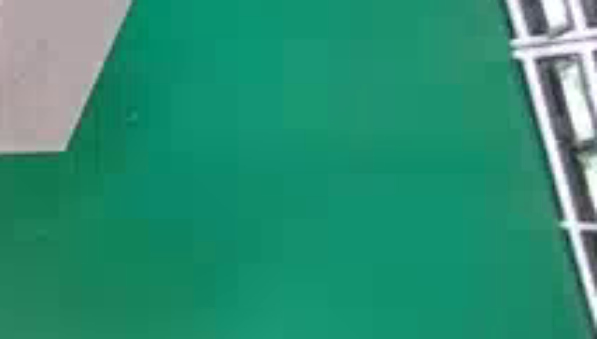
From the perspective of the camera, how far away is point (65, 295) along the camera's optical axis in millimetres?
254

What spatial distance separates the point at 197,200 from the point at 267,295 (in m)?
0.070

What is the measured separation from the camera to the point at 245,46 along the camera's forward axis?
0.316 metres

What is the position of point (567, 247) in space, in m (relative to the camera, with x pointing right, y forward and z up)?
(0.230, 0.573, -0.066)

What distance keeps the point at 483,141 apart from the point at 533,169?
0.080m

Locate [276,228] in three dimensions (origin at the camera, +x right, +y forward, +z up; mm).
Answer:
(-13, 336, -32)

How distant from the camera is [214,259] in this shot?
0.308m

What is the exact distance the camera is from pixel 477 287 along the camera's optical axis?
18.82 inches

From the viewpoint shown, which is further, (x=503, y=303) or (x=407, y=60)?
(x=503, y=303)

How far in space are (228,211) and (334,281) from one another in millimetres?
92

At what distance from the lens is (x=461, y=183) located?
0.460 m

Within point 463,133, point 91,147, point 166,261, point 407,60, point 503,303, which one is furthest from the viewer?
point 503,303

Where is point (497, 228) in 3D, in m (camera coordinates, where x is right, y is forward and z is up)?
(0.149, 0.496, -0.043)

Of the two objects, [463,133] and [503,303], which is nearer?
[463,133]

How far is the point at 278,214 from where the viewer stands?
338 mm

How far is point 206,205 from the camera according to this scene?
0.995 feet

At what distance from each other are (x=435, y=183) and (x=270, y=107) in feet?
0.520

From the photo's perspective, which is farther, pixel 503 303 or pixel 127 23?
pixel 503 303

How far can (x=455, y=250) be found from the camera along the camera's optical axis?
1.496ft

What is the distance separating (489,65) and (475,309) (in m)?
0.182

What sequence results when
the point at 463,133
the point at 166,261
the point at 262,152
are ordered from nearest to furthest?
the point at 166,261, the point at 262,152, the point at 463,133

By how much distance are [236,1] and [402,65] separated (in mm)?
141

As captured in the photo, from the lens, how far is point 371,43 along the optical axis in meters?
0.387
